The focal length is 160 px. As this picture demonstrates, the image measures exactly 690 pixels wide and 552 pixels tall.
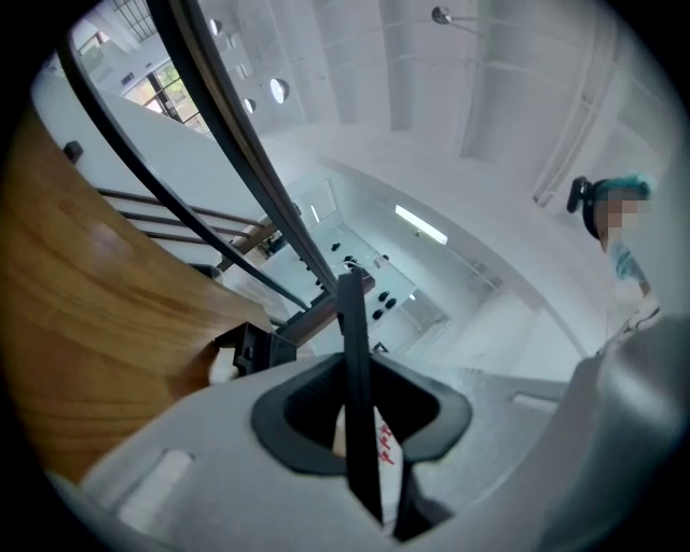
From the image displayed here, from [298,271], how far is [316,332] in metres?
2.751

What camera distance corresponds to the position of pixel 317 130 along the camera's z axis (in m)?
3.255

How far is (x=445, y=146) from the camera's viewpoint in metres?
2.014

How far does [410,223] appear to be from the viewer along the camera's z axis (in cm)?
354.7

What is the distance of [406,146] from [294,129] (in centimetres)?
369.7

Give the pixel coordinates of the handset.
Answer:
(354,345)

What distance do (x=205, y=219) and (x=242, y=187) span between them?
50.9 cm

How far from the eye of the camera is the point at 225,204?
4.605ft

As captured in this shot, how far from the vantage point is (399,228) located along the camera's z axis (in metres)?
3.881

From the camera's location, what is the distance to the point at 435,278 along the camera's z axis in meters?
3.225

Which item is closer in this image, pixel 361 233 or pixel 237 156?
pixel 237 156

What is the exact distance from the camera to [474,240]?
1.247 m

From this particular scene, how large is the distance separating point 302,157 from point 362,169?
190.3 centimetres

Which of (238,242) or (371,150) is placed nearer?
(238,242)

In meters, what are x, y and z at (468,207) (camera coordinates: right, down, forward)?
(1.188, -0.689, 1.387)

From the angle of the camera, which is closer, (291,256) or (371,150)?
(371,150)

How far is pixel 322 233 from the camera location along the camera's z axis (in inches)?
160.06

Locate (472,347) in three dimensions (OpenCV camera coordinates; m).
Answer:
(1.559, 0.943, 1.718)
